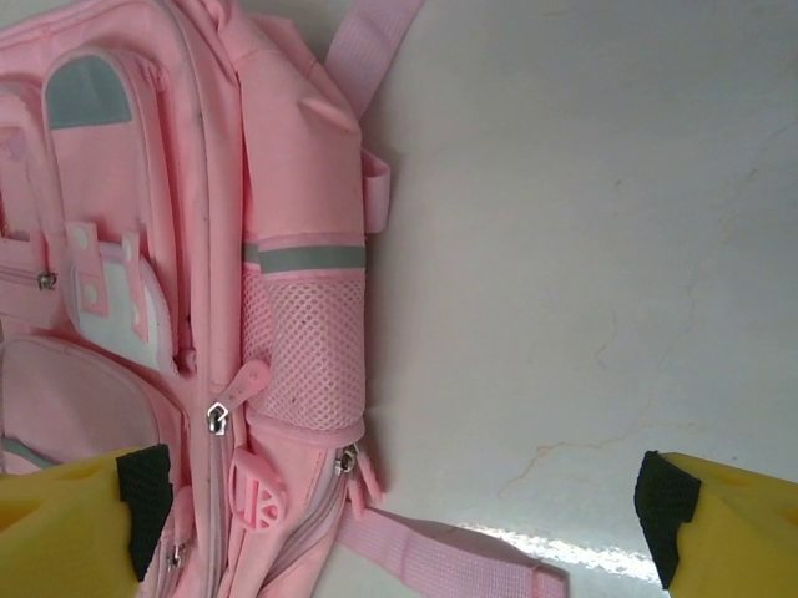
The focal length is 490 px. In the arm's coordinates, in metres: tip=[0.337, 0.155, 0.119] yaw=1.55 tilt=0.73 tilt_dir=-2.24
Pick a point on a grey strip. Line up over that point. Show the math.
Grey strip: pixel (84, 96)
Where the gripper would land: (570, 377)
Gap right in the image ≈ -0.223 m
Gap up in the image ≈ 0.127 m
Image right, in the arm's axes = (cos(yaw), sin(yaw)) = (cos(1.55), sin(1.55)) = (0.021, 1.000)
Image up, in the arm's axes = (-sin(yaw), cos(yaw)) = (-1.000, 0.021)
Move = gap right × image right + gap up × image up = -0.223 × (0.021, 1.000) + 0.127 × (-1.000, 0.021) = (-0.132, -0.220) m
New position = tip + move = (0.337, 0.155) + (-0.132, -0.220) = (0.205, -0.065) m
Distance to move = √((-0.132)² + (-0.220)²) = 0.257 m
Lined up before moving (within 0.02 m)? 0.257 ≥ 0.02, so no
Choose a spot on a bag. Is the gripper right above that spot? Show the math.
Bag: pixel (178, 133)
Where the gripper would land: (570, 377)
Gap right in the image ≈ -0.148 m
Gap up in the image ≈ 0.098 m
Image right, in the arm's axes = (cos(yaw), sin(yaw)) = (cos(1.55), sin(1.55)) = (0.021, 1.000)
Image up, in the arm's axes = (-sin(yaw), cos(yaw)) = (-1.000, 0.021)
Move = gap right × image right + gap up × image up = -0.148 × (0.021, 1.000) + 0.098 × (-1.000, 0.021) = (-0.101, -0.146) m
New position = tip + move = (0.337, 0.155) + (-0.101, -0.146) = (0.236, 0.009) m
Distance to move = √((-0.101)² + (-0.146)²) = 0.178 m
Lined up (within 0.02 m)? 0.178 ≥ 0.02, so no
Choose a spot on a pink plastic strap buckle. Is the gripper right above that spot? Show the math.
Pink plastic strap buckle: pixel (81, 233)
Where the gripper would land: (570, 377)
Gap right in the image ≈ -0.242 m
Gap up in the image ≈ 0.059 m
Image right, in the arm's axes = (cos(yaw), sin(yaw)) = (cos(1.55), sin(1.55)) = (0.021, 1.000)
Image up, in the arm's axes = (-sin(yaw), cos(yaw)) = (-1.000, 0.021)
Move = gap right × image right + gap up × image up = -0.242 × (0.021, 1.000) + 0.059 × (-1.000, 0.021) = (-0.064, -0.241) m
New position = tip + move = (0.337, 0.155) + (-0.064, -0.241) = (0.273, -0.086) m
Distance to move = √((-0.064)² + (-0.241)²) = 0.249 m
Lined up (within 0.02 m)? 0.249 ≥ 0.02, so no
